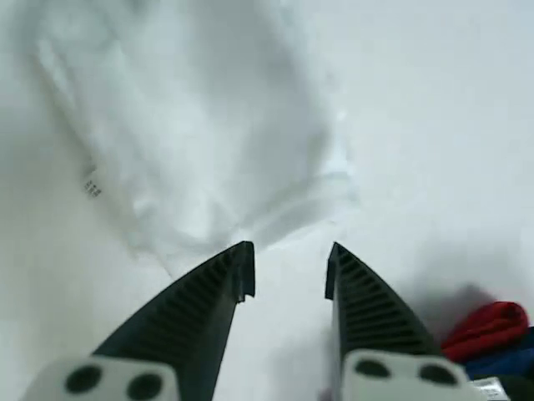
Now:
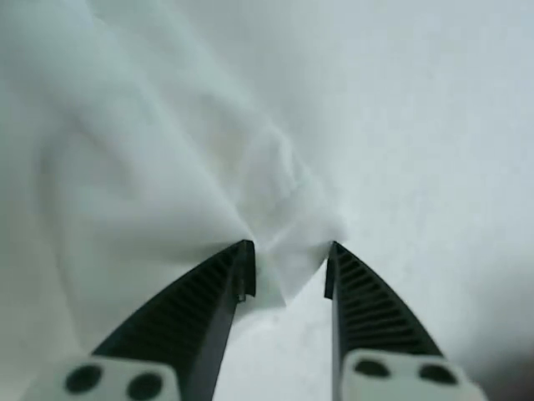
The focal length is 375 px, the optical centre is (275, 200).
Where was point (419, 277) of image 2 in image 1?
[395, 231]
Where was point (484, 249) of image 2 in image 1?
[434, 223]
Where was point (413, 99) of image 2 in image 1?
[414, 127]
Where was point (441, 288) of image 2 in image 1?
[406, 241]
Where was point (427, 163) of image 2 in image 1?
[414, 164]
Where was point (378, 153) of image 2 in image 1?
[389, 152]
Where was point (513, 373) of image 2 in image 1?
[436, 307]
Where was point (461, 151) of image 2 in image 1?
[433, 163]
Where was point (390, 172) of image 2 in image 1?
[393, 164]
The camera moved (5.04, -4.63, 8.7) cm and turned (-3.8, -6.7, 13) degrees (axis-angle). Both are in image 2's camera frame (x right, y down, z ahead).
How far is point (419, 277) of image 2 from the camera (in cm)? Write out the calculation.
Match in image 1: (395, 231)
Lens distortion: small
With the camera's turn undone = (395, 231) rotated by (3.8, 6.7, -13) degrees = (446, 173)
Shift in y = 173 - 277 = -104 px
Pixels from centre = 173 - 200 = -27 px
Depth = (focal length * move down - pixels from centre * move ahead) / shift = (375 * (-4.63) - (-27) * 8.7) / (-104) = (-1736.25 - (-234.9)) / (-104) = -1501.35 / (-104) = 14.4 cm
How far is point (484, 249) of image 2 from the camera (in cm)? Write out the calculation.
Match in image 1: (434, 223)
Lens distortion: small
With the camera's turn undone = (434, 223) rotated by (3.8, 6.7, -13) degrees = (487, 155)
Shift in y = 155 - 249 = -94 px
Pixels from centre = 155 - 200 = -45 px
Depth = (focal length * move down - pixels from centre * move ahead) / shift = (375 * (-4.63) - (-45) * 8.7) / (-94) = (-1736.25 - (-391.5)) / (-94) = -1344.75 / (-94) = 14.3 cm
